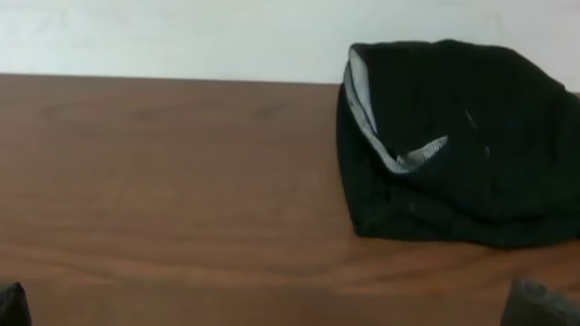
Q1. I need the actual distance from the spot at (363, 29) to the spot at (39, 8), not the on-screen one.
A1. Estimated: 39.1 cm.

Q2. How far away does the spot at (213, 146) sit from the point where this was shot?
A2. Its depth is about 47.3 cm.

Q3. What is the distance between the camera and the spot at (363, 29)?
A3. I'd say 58.0 cm.

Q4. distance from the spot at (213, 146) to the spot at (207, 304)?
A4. Close to 19.6 cm.

